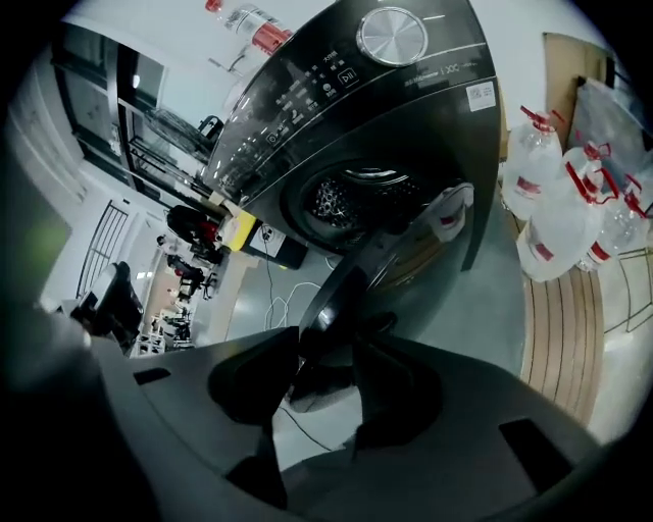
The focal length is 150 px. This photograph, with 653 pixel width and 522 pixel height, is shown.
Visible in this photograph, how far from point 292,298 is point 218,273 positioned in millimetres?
2723

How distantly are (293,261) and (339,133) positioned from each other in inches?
43.98

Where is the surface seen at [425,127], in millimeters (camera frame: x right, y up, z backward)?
(129, 167, -145)

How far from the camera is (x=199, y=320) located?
2.774 m

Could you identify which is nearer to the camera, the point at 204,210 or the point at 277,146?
the point at 277,146

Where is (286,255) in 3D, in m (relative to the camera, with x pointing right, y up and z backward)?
(-0.314, 0.006, -1.169)

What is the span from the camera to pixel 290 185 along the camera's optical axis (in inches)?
11.99

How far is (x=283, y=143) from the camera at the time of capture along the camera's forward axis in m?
0.209

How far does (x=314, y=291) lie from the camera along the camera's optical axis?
3.566 ft

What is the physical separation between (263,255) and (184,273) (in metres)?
3.214

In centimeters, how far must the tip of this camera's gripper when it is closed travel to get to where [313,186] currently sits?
28.5

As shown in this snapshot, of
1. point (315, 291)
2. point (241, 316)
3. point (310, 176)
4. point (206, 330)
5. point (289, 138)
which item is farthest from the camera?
point (206, 330)

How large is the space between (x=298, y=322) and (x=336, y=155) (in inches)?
42.35

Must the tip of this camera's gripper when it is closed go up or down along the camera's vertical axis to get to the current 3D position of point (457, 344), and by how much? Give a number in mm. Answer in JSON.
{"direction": "down", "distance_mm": 298}

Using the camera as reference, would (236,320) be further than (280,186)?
Yes

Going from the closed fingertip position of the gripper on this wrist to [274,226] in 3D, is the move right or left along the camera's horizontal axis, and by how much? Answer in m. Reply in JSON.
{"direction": "left", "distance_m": 0.168}

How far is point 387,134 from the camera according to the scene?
17.1 cm

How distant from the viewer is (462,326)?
0.468 m

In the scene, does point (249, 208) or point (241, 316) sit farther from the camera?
point (241, 316)

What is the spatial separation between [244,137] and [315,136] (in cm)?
12.2

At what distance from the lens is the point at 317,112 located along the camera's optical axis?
157 millimetres

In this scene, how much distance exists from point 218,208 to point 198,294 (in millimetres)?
2405

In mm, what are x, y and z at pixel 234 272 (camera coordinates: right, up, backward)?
(-1526, -274, -2315)

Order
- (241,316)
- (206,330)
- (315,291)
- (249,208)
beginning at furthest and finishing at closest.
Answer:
(206,330)
(241,316)
(315,291)
(249,208)

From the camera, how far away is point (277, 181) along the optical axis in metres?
0.300

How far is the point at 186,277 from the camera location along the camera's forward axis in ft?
9.014

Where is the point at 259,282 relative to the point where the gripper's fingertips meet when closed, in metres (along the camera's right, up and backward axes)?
(-0.741, -0.246, -1.521)
